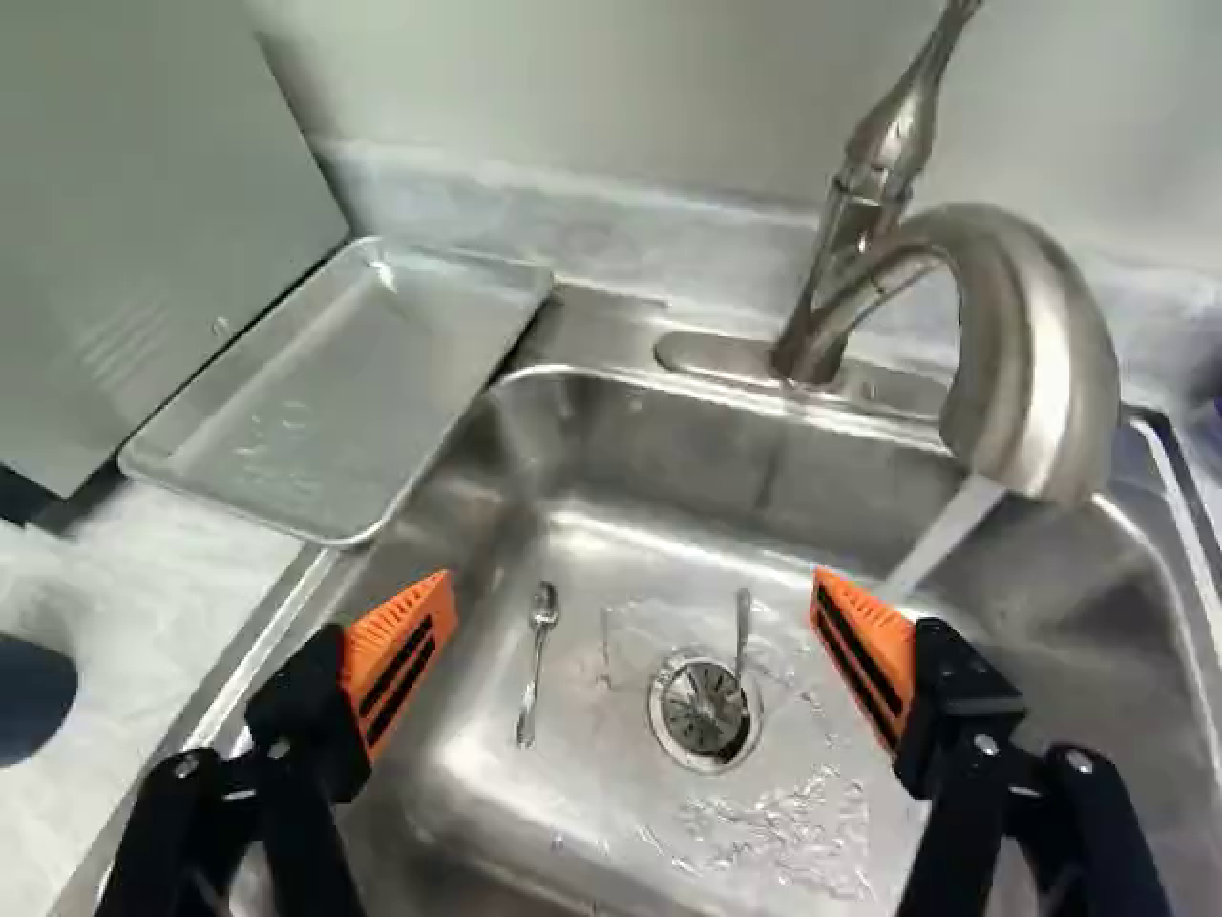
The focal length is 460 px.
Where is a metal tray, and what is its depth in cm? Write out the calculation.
Location: (354, 392)
Edge pixels: (232, 506), (488, 258)
Apparent span = √((488 − 232)² + (506 − 258)²) = 356 px
Real span ≈ 31.8 cm
Distance = focal length × real span / apparent span = 460 × 31.8 / 356 = 41.1 cm
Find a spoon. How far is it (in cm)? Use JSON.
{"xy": [537, 661], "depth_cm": 47.8}
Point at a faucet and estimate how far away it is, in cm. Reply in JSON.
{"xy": [1039, 362], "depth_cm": 14.2}
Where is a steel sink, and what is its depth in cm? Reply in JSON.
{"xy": [552, 822], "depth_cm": 40.8}
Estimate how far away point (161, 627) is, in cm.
29.1
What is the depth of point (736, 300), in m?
0.449
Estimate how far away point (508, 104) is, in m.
0.392
